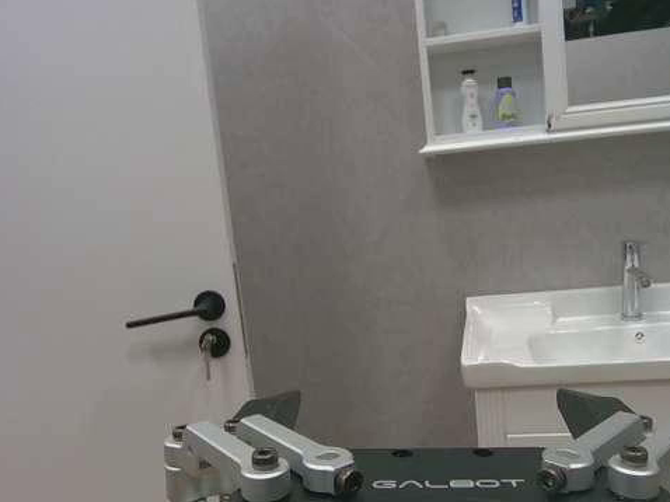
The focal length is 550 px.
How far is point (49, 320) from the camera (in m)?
0.914
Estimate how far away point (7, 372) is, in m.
0.924
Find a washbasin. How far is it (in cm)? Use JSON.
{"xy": [559, 337], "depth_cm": 126.2}
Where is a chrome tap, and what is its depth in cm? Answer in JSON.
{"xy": [638, 279], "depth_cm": 126.6}
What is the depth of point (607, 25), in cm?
119.1
